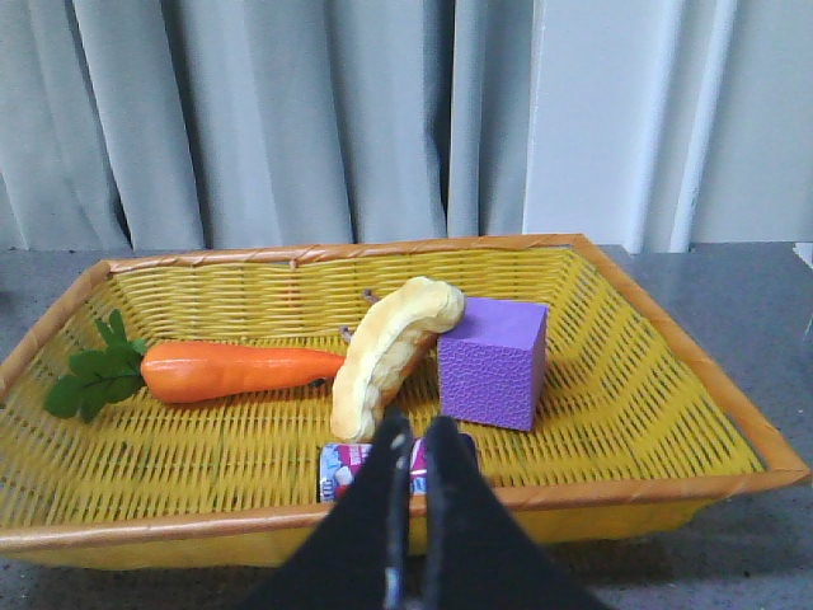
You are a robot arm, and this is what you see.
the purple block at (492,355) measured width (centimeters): 6.8
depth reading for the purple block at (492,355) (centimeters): 37.4
